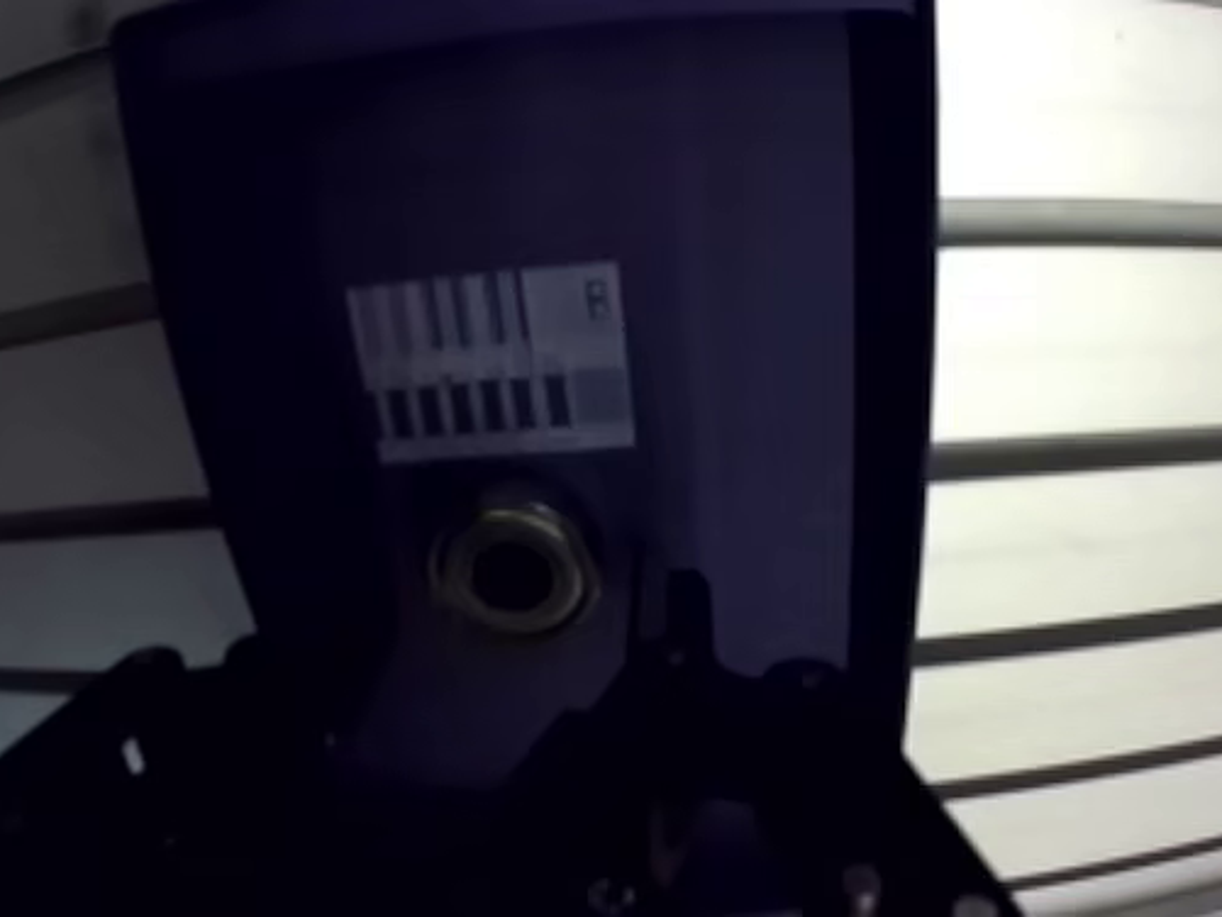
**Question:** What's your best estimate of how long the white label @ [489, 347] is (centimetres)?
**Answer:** About 5.0 centimetres

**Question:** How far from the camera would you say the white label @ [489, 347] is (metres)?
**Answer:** About 0.166 metres

